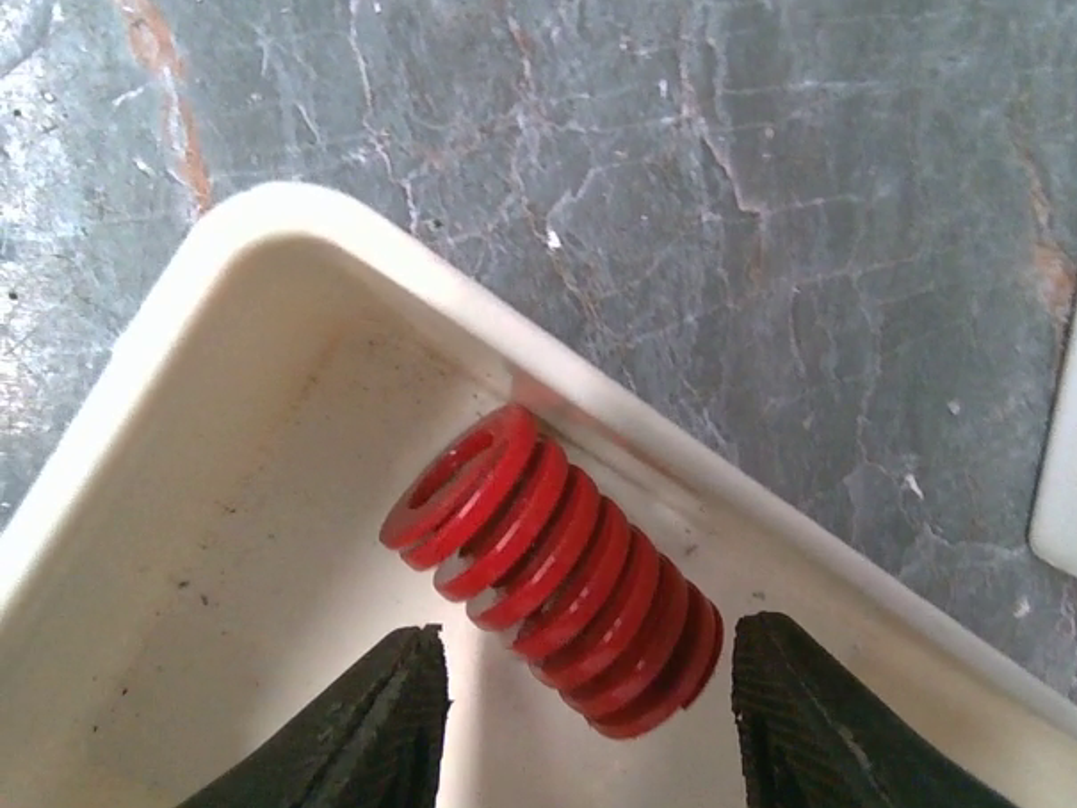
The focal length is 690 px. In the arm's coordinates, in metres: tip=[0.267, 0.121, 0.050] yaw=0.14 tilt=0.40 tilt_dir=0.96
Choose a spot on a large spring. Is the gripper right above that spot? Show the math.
Large spring: at (520, 538)
Where the gripper would land: (566, 644)
Offset right in the image ≈ -0.006 m
Offset up in the image ≈ 0.016 m
Image right, in the arm's axes = (cos(yaw), sin(yaw)) = (cos(0.14), sin(0.14)) = (0.990, 0.140)
Image up, in the arm's axes = (-sin(yaw), cos(yaw)) = (-0.140, 0.990)
Move = offset right · image right + offset up · image up = -0.006 · (0.990, 0.140) + 0.016 · (-0.140, 0.990) = (-0.008, 0.015) m
New position = tip + move = (0.267, 0.121) + (-0.008, 0.015) = (0.259, 0.136) m
Distance to move = √((-0.008)² + 0.015²) = 0.017 m
Lined up (within 0.02 m)? 0.017 < 0.02, so yes
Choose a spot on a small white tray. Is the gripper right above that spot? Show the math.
Small white tray: at (196, 568)
Where the gripper would land: (566, 644)
Offset right in the image ≈ -0.055 m
Offset up in the image ≈ 0.004 m
Image right, in the arm's axes = (cos(yaw), sin(yaw)) = (cos(0.14), sin(0.14)) = (0.990, 0.140)
Image up, in the arm's axes = (-sin(yaw), cos(yaw)) = (-0.140, 0.990)
Move = offset right · image right + offset up · image up = -0.055 · (0.990, 0.140) + 0.004 · (-0.140, 0.990) = (-0.055, -0.004) m
New position = tip + move = (0.267, 0.121) + (-0.055, -0.004) = (0.212, 0.117) m
Distance to move = √((-0.055)² + (-0.004)²) = 0.055 m
Lined up (within 0.02 m)? 0.055 ≥ 0.02, so no
